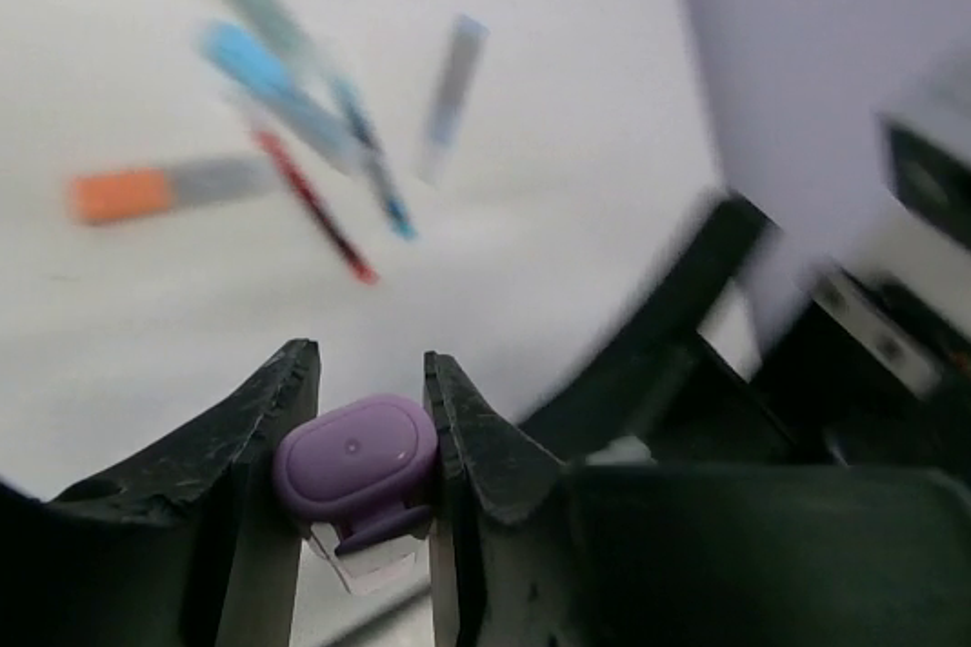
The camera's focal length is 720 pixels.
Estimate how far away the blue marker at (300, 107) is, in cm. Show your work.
Physical size ≈ 12.1 cm
Edge pixels: (207, 28), (359, 158)
Size in pixels = √((359 - 207)² + (158 - 28)²) = 200 px
Distance from the camera = focal length · physical size / size in pixels = 720 · 12.1 / 200 = 43.6 cm
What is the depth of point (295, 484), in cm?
9.7
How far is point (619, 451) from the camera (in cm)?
24.0
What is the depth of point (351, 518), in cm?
9.8
